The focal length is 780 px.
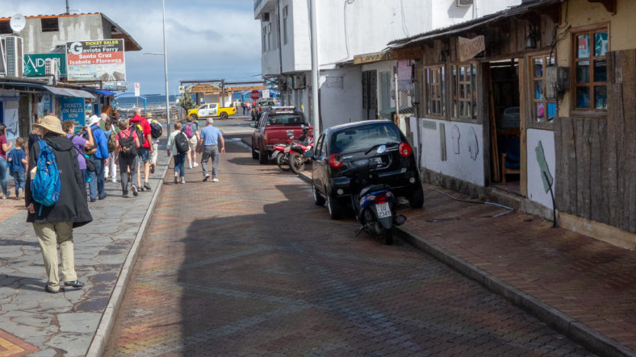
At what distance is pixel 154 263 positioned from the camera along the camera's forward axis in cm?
1046

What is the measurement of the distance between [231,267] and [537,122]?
538 cm

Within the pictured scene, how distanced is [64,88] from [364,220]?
20.9m

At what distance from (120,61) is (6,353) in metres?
30.6

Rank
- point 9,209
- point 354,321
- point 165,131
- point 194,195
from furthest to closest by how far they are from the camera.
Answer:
point 165,131
point 194,195
point 9,209
point 354,321

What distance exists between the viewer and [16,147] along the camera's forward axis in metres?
17.2

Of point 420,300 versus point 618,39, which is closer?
point 420,300

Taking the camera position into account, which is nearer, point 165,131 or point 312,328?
point 312,328

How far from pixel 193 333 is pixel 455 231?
218 inches

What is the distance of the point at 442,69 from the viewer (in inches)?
671

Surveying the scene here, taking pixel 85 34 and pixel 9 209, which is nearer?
pixel 9 209

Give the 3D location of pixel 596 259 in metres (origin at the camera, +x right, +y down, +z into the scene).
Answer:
(3.21, 0.93, 9.17)

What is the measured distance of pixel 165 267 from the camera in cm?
1011

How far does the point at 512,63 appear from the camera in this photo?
1530 cm

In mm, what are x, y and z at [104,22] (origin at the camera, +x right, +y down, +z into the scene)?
(-11962, -8734, 43236)

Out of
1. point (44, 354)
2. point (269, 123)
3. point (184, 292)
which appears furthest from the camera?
point (269, 123)

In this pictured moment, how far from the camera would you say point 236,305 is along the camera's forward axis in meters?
7.87

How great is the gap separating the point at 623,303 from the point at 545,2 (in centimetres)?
462

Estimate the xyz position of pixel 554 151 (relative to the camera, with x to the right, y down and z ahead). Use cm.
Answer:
(340, -38, 1139)

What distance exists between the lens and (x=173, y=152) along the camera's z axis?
68.5ft

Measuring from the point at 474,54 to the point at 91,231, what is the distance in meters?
7.19

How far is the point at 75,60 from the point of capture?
3508 centimetres

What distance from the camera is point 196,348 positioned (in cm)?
649
